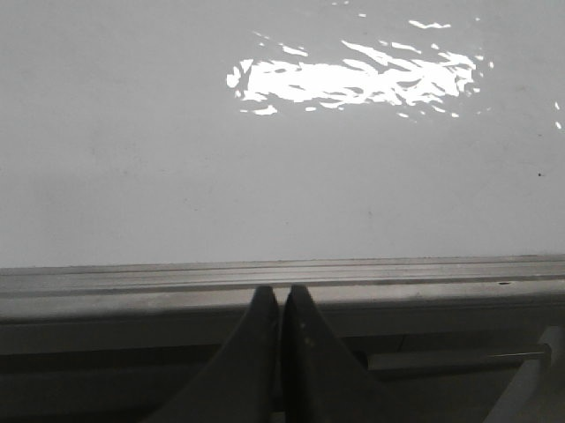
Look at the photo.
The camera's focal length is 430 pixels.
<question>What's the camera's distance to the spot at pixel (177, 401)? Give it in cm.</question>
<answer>6.4 centimeters</answer>
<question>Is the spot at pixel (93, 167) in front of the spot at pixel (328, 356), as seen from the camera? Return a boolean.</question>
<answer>false</answer>
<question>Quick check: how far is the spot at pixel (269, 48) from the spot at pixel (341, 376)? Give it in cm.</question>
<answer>16.0 centimeters</answer>
